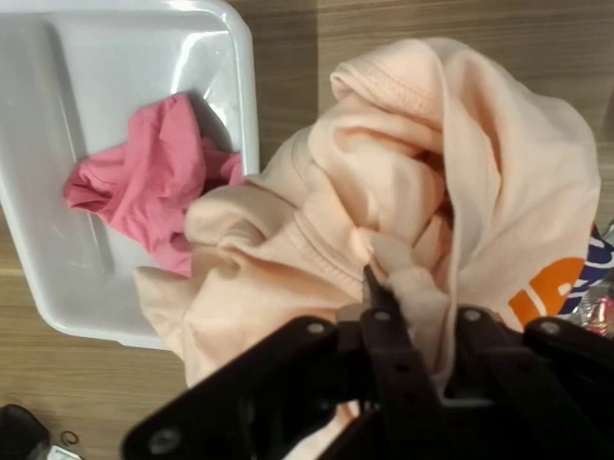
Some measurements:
Question: Please tell me the depth of the spot at pixel [103, 193] as seen from the camera. I need it in centimeters.
Answer: 56.6 cm.

Question: Please tell me the depth of the spot at pixel [105, 135] as seen from the camera. I need it in centimeters.
Answer: 55.1 cm.

Question: Please tell me the depth of the spot at pixel [462, 365] as seen from the camera. I need it in centimeters.
Answer: 12.7 cm.

Question: Please tell me the depth of the spot at pixel [403, 90] as seen from the camera. I need it in centimeters.
Answer: 15.6 cm.

Question: Please tell me the depth of the spot at pixel [72, 358] as seen from the camera. I need it in centimeters.
Answer: 74.6 cm.

Question: Please tell me the depth of the spot at pixel [146, 431] as seen from the camera. I need it in centimeters.
Answer: 8.6 cm.

Question: How far is it from the spot at pixel [105, 135] over to the spot at pixel [403, 90]? I need it in centimeters.
Answer: 48.1 cm.

Question: Report the depth value at the spot at pixel [245, 107]. I need it in centimeters.
Answer: 40.5 cm.

